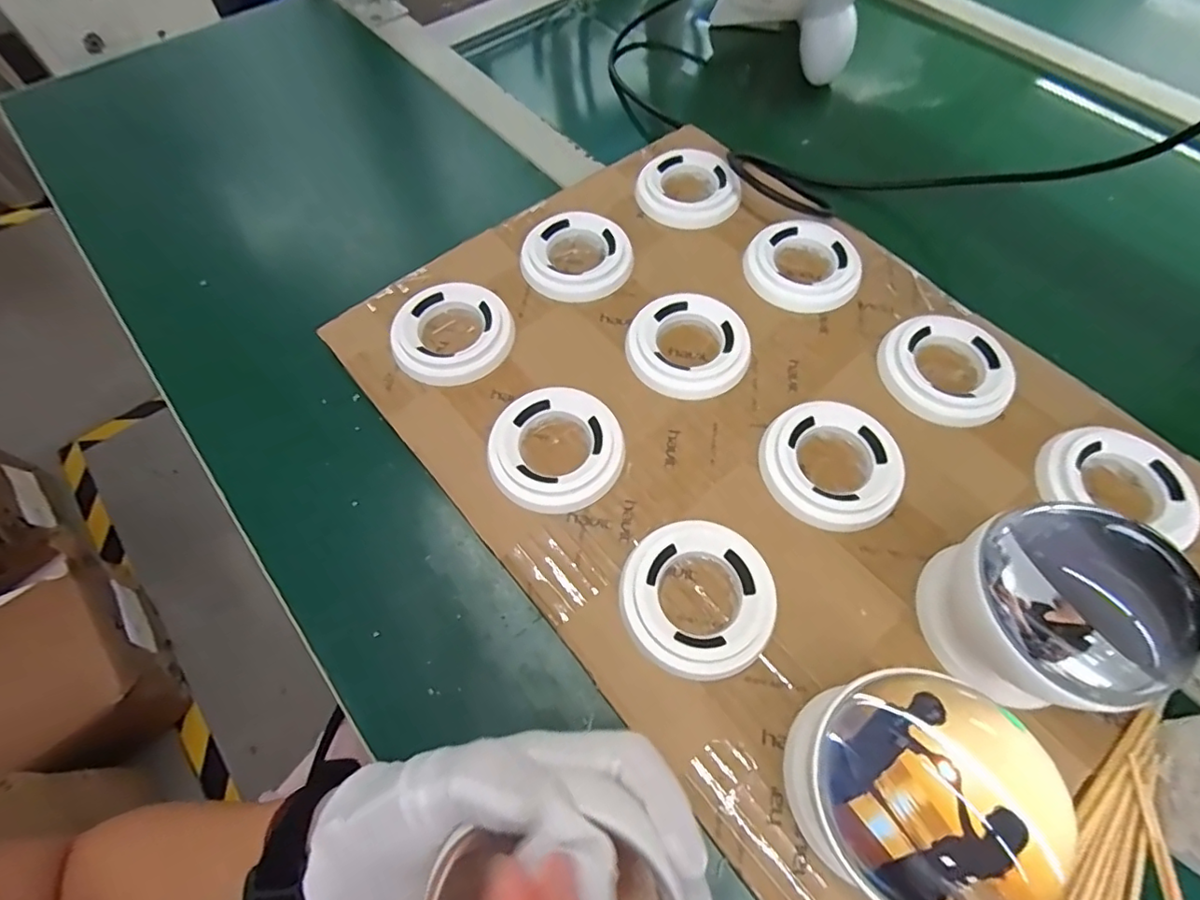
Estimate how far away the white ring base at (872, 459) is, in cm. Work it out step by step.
Opposite edges: (758, 466), (904, 466)
Real size ≈ 7.7 cm
Size in the image = 904 - 758 = 146 px
Focal length ≈ 550 px
Distance = focal length × real size / size in the image = 550 × 7.7 / 146 = 29.0 cm
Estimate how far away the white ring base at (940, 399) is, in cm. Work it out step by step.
Opposite edges: (877, 371), (1015, 371)
Real size ≈ 7.9 cm
Size in the image = 1015 - 877 = 138 px
Distance = focal length × real size / size in the image = 550 × 7.9 / 138 = 31.5 cm
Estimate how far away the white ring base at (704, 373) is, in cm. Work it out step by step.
Opposite edges: (624, 346), (751, 346)
Real size ≈ 7.5 cm
Size in the image = 751 - 624 = 127 px
Distance = focal length × real size / size in the image = 550 × 7.5 / 127 = 32.5 cm
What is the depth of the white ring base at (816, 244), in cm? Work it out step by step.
Opposite edges: (742, 266), (861, 266)
Real size ≈ 7.6 cm
Size in the image = 861 - 742 = 119 px
Distance = focal length × real size / size in the image = 550 × 7.6 / 119 = 35.1 cm
